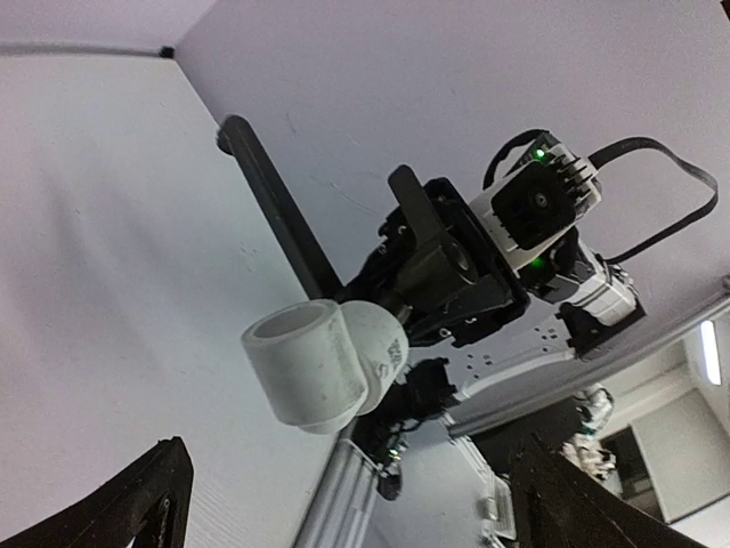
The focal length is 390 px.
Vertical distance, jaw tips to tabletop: 29 centimeters
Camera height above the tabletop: 36 centimeters
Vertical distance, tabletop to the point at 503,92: 45 centimeters
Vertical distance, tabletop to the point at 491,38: 48 centimeters
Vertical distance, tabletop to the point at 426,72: 36 centimeters
